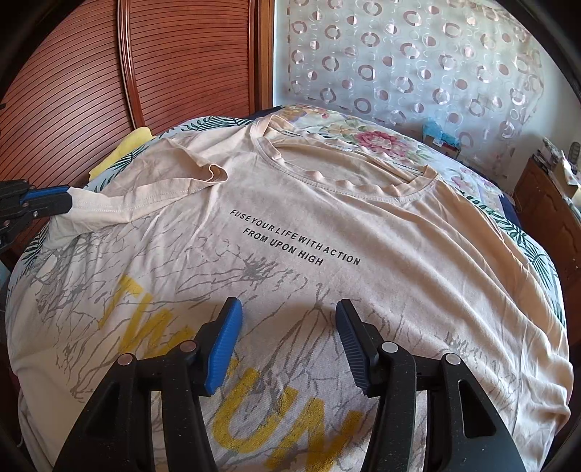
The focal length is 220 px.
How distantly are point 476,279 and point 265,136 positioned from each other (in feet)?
0.924

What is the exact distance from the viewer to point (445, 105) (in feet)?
3.804

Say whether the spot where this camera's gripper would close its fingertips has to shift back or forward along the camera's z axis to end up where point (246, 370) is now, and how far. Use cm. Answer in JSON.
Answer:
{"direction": "back", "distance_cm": 2.5}

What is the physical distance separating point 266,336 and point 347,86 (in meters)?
2.034

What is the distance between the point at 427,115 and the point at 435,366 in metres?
1.967

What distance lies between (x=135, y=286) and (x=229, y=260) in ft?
0.239

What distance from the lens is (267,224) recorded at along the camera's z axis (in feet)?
0.554

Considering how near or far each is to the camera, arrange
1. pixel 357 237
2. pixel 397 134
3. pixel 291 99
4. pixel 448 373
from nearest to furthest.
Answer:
pixel 448 373
pixel 357 237
pixel 397 134
pixel 291 99

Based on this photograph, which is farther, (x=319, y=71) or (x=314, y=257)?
(x=319, y=71)

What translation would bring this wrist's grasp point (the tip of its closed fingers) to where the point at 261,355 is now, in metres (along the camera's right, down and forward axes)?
(-0.015, 0.021, -0.019)

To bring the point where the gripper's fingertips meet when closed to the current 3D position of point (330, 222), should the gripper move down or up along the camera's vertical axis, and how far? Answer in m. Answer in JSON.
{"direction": "up", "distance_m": 0.057}

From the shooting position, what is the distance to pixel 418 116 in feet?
4.424

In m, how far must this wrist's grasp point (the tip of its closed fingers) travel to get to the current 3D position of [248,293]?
0.027

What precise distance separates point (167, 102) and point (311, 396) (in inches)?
38.68

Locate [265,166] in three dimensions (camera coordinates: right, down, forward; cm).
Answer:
(-2.3, -8.4, 22.0)

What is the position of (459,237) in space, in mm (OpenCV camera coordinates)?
(153, -9, 158)

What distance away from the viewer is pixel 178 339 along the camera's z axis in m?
0.111

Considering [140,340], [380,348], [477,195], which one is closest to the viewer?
[380,348]

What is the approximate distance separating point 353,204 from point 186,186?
0.511 ft

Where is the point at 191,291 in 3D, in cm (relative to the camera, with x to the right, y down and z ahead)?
(-6.2, 2.7, 13.2)

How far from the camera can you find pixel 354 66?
132.2 centimetres

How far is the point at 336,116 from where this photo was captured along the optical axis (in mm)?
1096

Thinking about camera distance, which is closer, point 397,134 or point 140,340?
point 140,340

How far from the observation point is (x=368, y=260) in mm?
148

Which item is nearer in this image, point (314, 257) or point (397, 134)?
point (314, 257)

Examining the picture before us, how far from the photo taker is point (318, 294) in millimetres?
133

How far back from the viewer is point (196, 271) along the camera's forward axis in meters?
0.141
